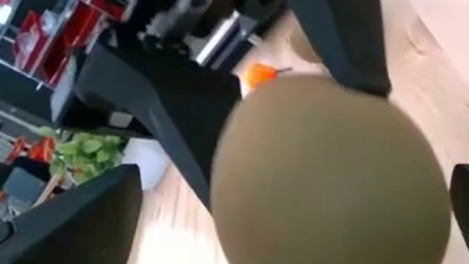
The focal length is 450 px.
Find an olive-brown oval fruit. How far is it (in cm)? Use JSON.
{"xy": [330, 196], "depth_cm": 7.9}
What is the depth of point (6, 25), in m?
4.85
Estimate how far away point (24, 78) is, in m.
5.06
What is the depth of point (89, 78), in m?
0.16
